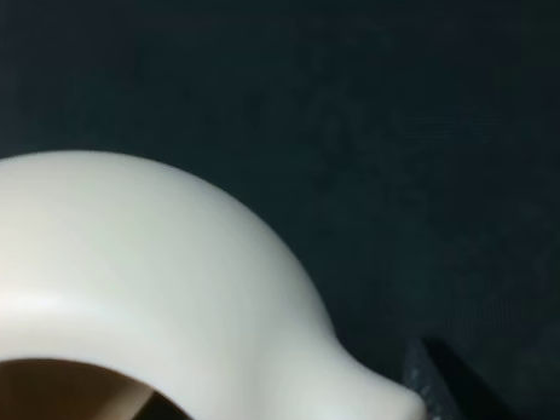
As far as I can tell, the spot at column 494, row 214 is 30.7 centimetres from the camera.
The range from the camera to the spot at column 295, row 84 is 30.3 centimetres.
The camera depth at the spot at column 467, row 190 is 30.6 centimetres.
Along the optical axis, the spot at column 310, row 235 is offset behind the spot at column 126, row 347 by 22.2 centimetres.
In the real scene, the spot at column 295, row 84 and the spot at column 73, row 88 are separated by 9.2 centimetres, point to point.
